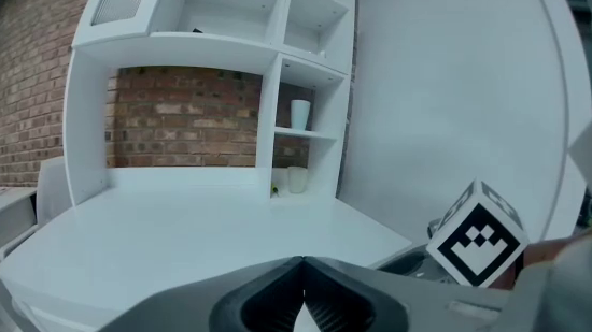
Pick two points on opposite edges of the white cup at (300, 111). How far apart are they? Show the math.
Physical span ≈ 11.6 cm
Endpoints: (300, 100), (300, 129)
Apparent span = 129 - 100 = 29 px
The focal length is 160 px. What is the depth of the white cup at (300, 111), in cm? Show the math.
Distance from the camera = focal length · physical span / apparent span = 160 · 11.6 / 29 = 64.0 cm
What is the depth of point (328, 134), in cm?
61.5
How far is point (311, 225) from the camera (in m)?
0.441
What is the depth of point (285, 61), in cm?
47.9
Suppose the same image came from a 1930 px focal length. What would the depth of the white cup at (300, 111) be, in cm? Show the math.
Distance from the camera = focal length · physical span / apparent span = 1930 · 11.6 / 29 = 772.0 cm
